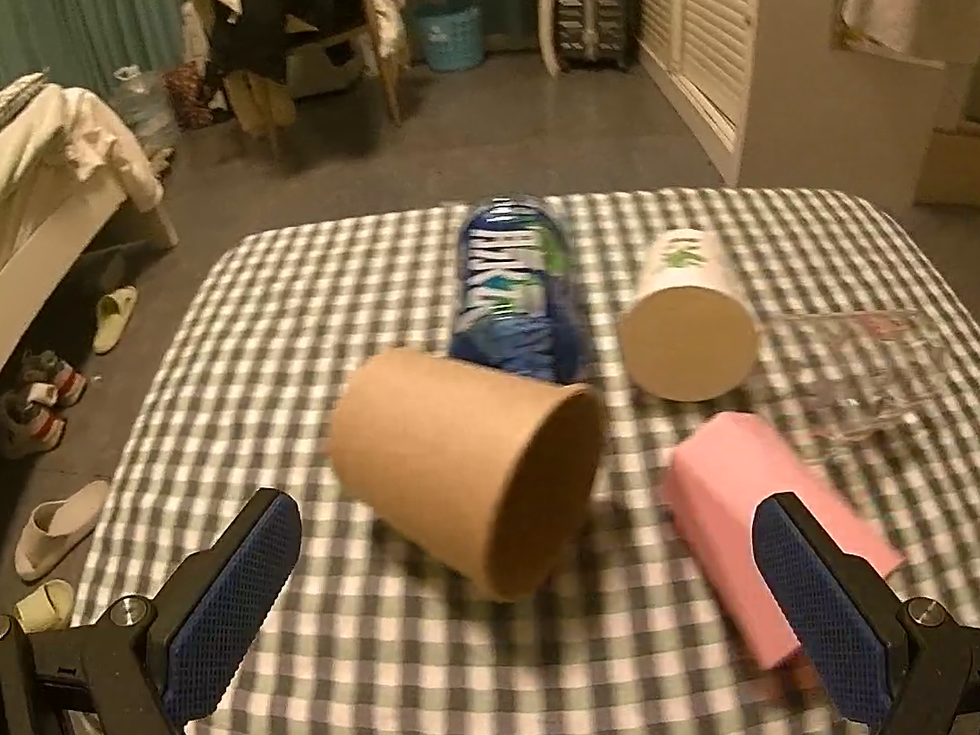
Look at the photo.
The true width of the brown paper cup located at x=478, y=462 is 7.2 cm.
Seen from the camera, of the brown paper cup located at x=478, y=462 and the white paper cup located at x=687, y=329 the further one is the white paper cup.
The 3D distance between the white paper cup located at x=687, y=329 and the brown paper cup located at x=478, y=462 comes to 13.3 cm.
